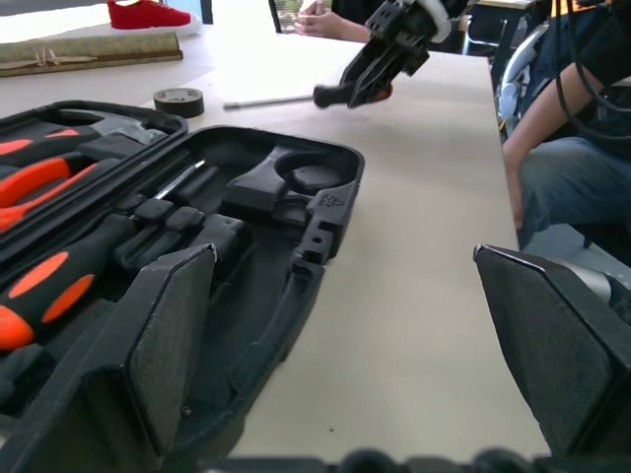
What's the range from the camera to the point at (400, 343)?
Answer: Roughly 184 mm.
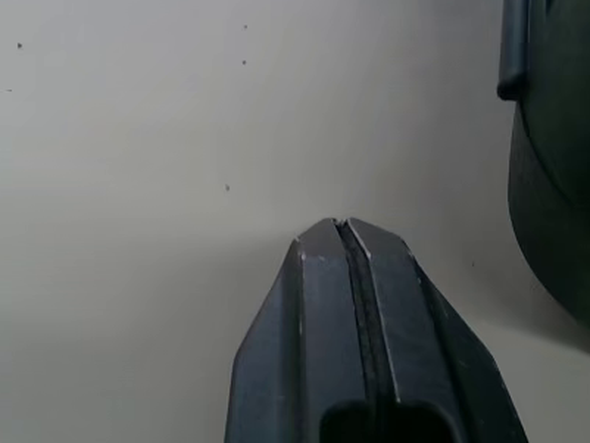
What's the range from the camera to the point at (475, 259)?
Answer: Roughly 99 mm.
